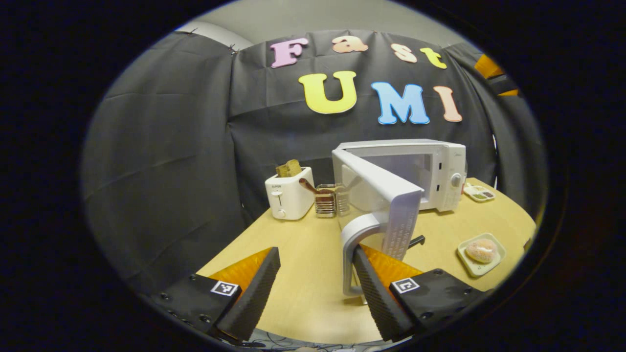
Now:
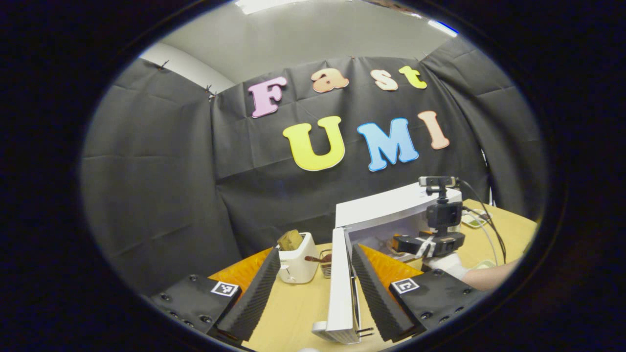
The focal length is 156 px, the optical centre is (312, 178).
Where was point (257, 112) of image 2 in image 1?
[277, 63]
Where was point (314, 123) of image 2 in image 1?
[330, 75]
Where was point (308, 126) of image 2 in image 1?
[323, 76]
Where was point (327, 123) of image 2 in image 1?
[343, 76]
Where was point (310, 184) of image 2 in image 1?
[319, 127]
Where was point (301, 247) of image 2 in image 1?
[298, 175]
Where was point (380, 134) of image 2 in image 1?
[394, 94]
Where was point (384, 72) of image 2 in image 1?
[405, 47]
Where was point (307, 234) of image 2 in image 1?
[307, 168]
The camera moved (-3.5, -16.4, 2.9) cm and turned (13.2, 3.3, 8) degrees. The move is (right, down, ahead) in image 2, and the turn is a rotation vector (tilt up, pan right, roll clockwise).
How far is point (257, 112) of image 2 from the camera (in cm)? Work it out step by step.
Same point in image 1: (277, 63)
Lens distortion: too large to triangulate
Depth ≈ 91.6 cm
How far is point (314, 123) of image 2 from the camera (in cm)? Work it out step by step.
Same point in image 1: (330, 75)
Lens distortion: too large to triangulate
Depth ≈ 88.6 cm
